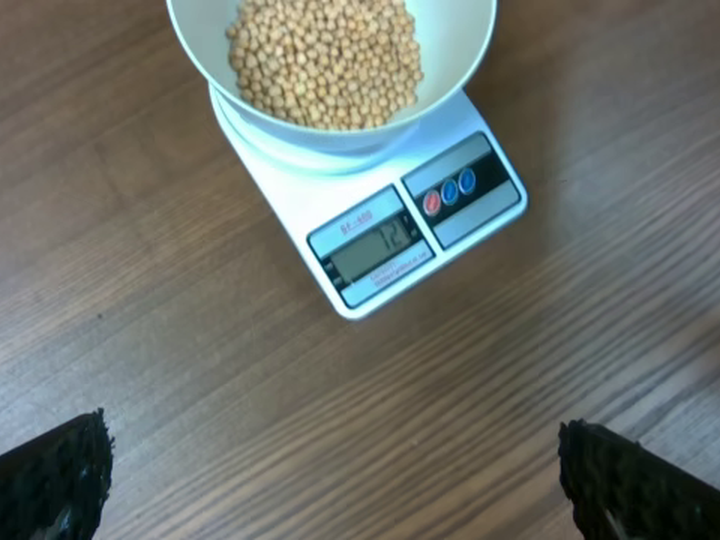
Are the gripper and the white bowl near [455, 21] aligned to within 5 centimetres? No.
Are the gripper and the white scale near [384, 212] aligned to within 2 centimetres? No.
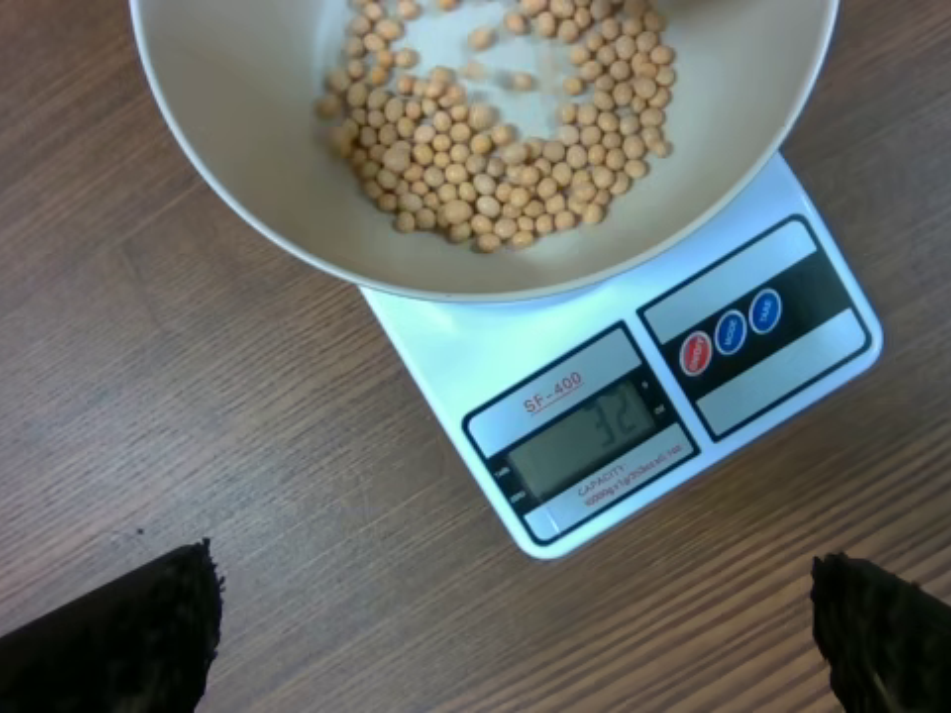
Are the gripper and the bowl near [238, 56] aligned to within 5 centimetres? No.
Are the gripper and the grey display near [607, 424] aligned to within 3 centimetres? No.
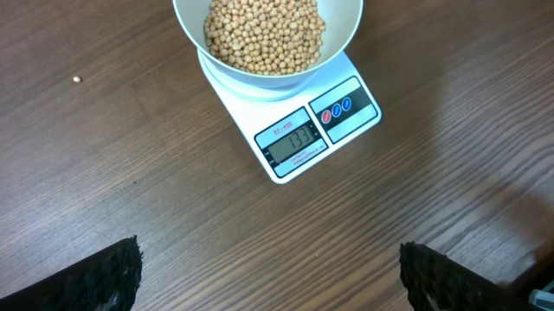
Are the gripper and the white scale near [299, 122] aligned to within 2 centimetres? No.
